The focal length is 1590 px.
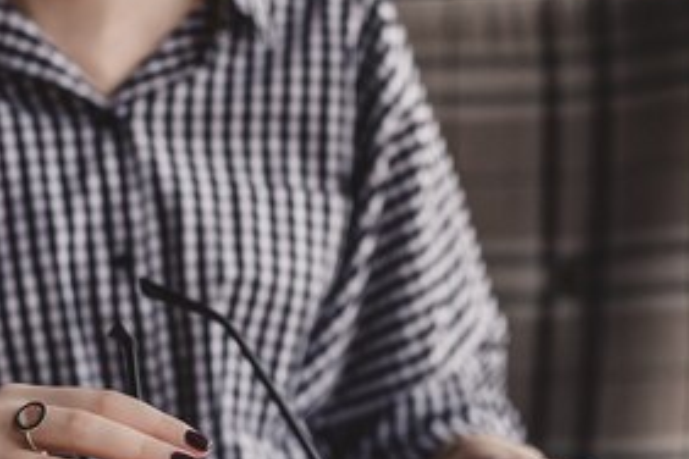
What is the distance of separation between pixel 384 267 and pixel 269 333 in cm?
11

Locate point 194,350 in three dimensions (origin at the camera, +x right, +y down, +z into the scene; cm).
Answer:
(-11, 9, 114)

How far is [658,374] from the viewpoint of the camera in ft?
4.62

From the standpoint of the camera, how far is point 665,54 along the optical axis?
4.62 ft

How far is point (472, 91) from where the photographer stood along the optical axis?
1.44 m

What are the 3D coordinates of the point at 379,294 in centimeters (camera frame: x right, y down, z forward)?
(3, 5, 122)

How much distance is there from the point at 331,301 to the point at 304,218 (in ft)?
0.24

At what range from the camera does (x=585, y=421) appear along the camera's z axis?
1.42 metres

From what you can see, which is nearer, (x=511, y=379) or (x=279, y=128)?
(x=279, y=128)

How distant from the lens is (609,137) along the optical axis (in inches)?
56.1

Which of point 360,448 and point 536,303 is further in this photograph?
point 536,303

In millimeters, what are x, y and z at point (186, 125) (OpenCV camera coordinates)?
(-118, -78, 1192)

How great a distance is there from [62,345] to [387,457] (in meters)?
0.25

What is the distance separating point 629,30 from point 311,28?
1.09 ft

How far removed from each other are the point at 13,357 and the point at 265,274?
0.63 ft

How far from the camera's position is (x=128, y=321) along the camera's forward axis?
114 centimetres

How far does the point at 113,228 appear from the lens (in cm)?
115

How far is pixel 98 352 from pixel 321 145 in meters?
0.24

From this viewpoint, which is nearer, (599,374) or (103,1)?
(103,1)

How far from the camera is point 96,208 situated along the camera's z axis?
1149mm

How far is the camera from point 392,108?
1.23m
